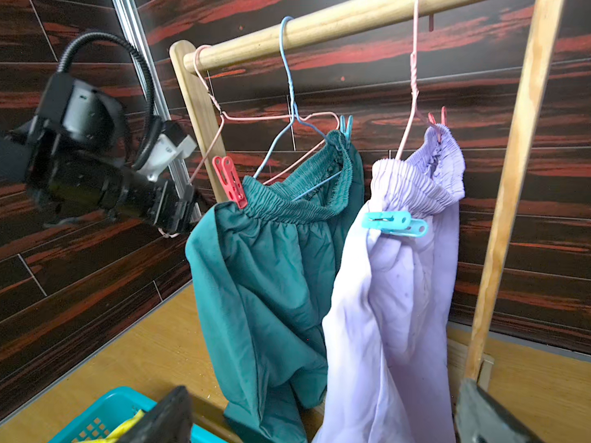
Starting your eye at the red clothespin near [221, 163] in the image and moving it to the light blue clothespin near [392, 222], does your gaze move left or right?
Right.
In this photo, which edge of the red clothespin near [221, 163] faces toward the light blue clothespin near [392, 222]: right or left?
Right.
